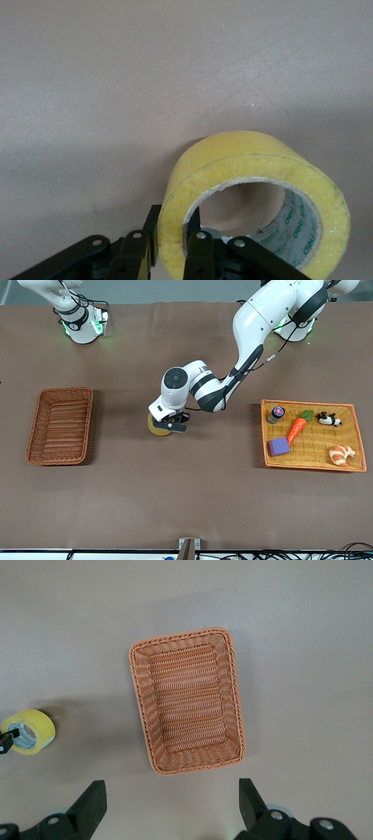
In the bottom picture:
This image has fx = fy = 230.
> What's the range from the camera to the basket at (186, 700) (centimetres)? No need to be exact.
60
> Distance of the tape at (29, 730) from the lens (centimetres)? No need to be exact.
58
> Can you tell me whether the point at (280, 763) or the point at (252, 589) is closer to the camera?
point at (252, 589)
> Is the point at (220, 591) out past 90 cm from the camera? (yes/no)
No
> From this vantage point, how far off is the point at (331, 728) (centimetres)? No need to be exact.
61
